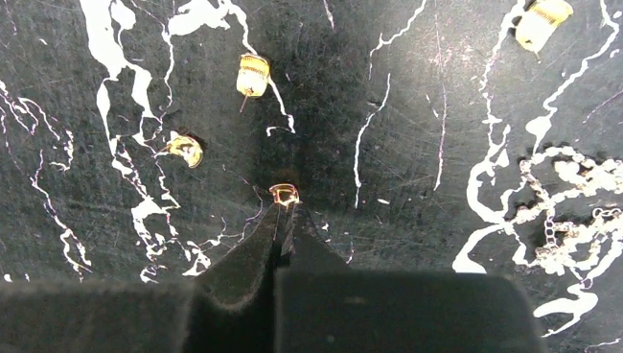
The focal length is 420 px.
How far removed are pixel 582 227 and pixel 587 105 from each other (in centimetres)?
4.8

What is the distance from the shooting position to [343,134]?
0.141 m

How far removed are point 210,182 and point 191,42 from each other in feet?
0.178

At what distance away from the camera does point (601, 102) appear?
0.126 m

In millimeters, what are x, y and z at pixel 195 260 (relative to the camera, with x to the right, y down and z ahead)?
(-52, 37, 186)

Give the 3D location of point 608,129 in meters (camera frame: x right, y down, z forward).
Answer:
(0.094, -0.015, 0.131)

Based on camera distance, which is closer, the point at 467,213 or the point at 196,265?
the point at 467,213

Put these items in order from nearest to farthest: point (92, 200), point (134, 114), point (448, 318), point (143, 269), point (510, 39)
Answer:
1. point (448, 318)
2. point (510, 39)
3. point (134, 114)
4. point (92, 200)
5. point (143, 269)

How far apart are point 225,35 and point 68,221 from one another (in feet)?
0.376

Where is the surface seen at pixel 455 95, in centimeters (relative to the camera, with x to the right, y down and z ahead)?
(4.5, -2.5, 12.9)

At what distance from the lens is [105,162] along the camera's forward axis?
15.9 cm

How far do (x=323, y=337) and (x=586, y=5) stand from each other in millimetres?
123

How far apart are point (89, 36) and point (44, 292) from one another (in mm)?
122

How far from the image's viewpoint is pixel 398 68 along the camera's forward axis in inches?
4.97

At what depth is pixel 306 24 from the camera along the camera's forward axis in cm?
12.1

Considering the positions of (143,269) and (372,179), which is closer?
(372,179)

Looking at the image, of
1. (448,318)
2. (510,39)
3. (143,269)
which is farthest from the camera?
(143,269)

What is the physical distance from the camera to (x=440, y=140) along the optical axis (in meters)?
0.139

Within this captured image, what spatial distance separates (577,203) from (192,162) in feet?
0.453

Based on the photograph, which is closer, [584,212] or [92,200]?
[584,212]

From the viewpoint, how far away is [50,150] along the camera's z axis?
15.8cm

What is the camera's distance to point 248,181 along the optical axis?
15.7 centimetres

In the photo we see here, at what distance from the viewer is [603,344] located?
0.625ft
